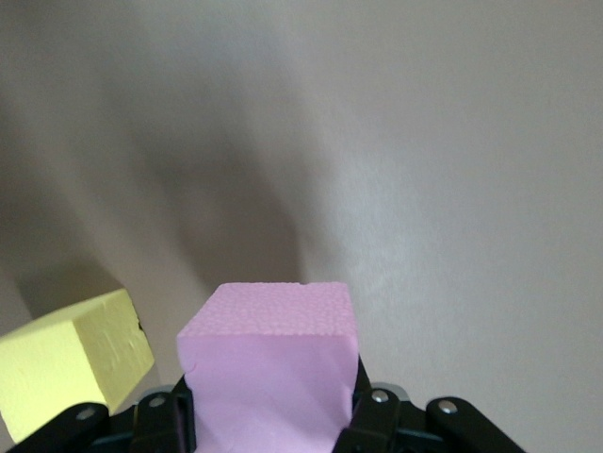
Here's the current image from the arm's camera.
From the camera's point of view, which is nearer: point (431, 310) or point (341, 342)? point (341, 342)
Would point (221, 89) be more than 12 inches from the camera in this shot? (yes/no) No
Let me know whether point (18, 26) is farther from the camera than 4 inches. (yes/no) Yes
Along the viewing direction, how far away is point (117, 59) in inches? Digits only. 9.2
